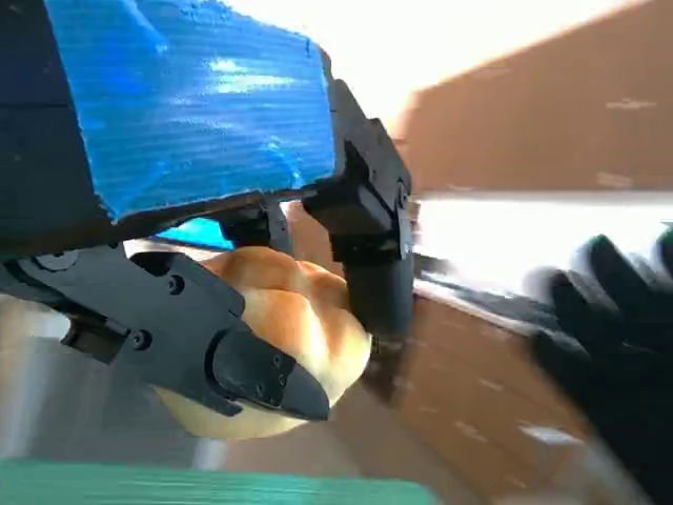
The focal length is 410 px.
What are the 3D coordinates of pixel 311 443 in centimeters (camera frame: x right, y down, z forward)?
(-10.8, 86.6, 188.8)

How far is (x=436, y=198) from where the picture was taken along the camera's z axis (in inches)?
112.47

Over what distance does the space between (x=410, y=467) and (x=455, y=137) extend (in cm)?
204.4

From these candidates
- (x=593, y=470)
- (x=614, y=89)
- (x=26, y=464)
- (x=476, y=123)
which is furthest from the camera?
(x=476, y=123)

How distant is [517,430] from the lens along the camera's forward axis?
1724mm

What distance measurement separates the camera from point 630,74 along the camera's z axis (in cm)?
184.1

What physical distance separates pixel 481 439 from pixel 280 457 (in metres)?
0.914

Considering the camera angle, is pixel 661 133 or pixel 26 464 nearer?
pixel 26 464

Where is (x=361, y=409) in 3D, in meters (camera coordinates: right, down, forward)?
(0.154, 0.919, 2.445)

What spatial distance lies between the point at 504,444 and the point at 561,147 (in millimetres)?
1453

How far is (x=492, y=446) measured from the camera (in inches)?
71.36

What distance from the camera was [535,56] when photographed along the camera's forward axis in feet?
7.687

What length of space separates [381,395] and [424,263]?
92.4 centimetres

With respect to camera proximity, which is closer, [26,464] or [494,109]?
[26,464]

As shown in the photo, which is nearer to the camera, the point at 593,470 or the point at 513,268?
the point at 593,470

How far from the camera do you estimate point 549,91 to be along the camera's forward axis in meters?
2.205

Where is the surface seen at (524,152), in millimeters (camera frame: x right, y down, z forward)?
(1042, -568, 2262)

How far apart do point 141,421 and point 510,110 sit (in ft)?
7.952

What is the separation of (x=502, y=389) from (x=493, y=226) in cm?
96.0

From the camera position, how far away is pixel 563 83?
7.037 feet

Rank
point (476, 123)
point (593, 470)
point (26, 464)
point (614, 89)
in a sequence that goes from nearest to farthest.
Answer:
point (26, 464)
point (593, 470)
point (614, 89)
point (476, 123)

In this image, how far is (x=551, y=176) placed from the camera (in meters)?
2.085

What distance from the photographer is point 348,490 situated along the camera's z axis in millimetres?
509
